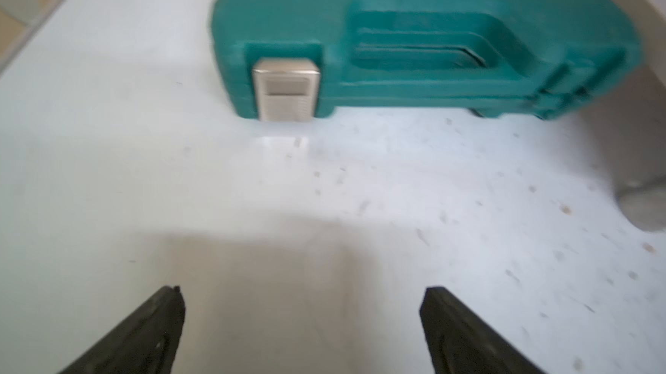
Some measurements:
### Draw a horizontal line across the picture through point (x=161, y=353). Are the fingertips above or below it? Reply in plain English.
The fingertips appear above point (x=161, y=353) in the picture.

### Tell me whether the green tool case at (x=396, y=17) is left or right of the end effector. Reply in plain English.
Right, judging by the image.

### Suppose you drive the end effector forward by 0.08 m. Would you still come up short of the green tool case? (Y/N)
Y

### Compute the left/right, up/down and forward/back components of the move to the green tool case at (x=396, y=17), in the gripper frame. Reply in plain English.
Shift 0.055 m right, 0.089 m up and 0.106 m forward.

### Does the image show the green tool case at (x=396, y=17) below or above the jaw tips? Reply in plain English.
In the image, the green tool case at (x=396, y=17) is above the jaw tips.

